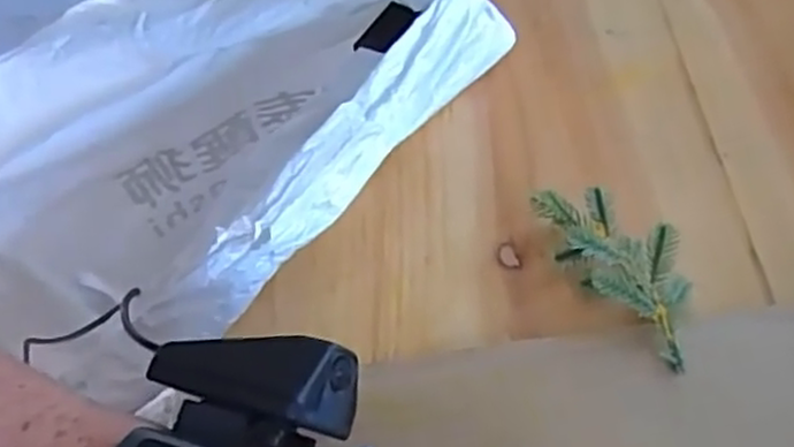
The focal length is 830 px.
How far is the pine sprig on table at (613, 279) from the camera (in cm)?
33.6
